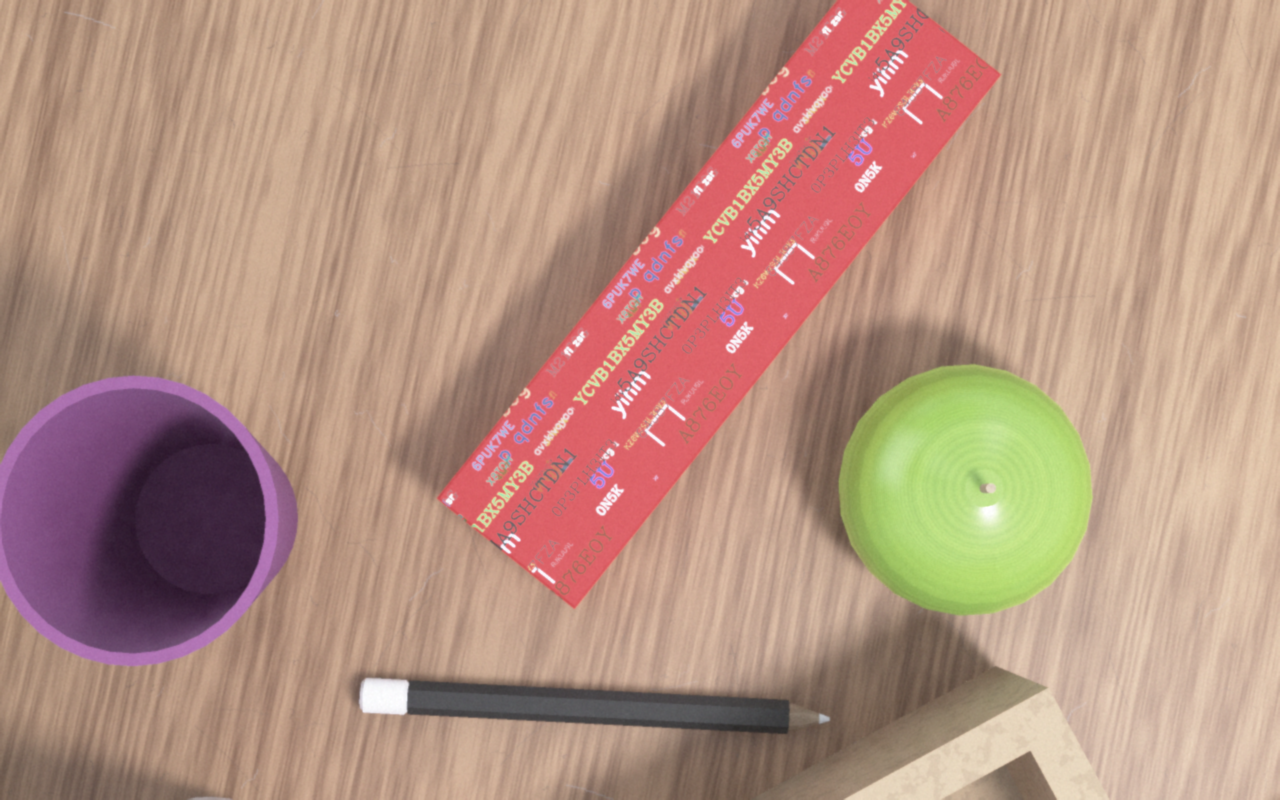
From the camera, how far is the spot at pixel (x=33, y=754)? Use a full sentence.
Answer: The distance from the camera to the spot at pixel (x=33, y=754) is 604 mm.
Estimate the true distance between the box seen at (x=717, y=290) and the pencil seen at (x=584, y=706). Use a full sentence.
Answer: From the box seen at (x=717, y=290) to the pencil seen at (x=584, y=706) it is 123 mm.
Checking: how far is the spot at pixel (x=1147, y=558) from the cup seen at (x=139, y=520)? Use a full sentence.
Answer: Measured in 3D, the distance from the spot at pixel (x=1147, y=558) to the cup seen at (x=139, y=520) is 288 mm.
